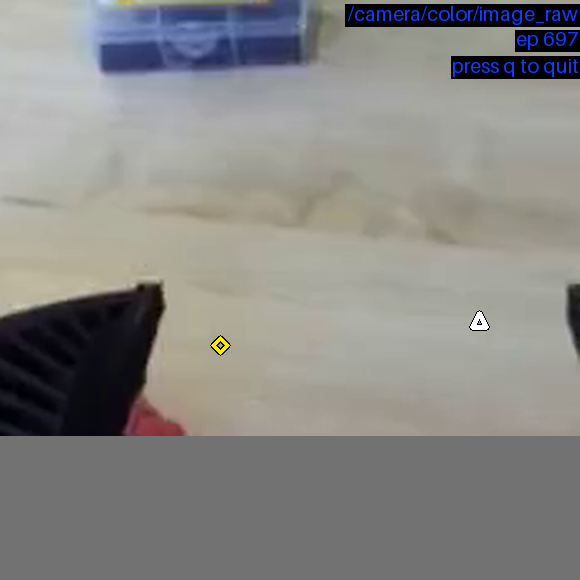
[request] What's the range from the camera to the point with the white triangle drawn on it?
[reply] About 434 millimeters
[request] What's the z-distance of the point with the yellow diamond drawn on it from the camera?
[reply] About 438 millimeters
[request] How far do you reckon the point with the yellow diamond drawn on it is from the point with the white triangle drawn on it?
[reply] About 125 millimeters
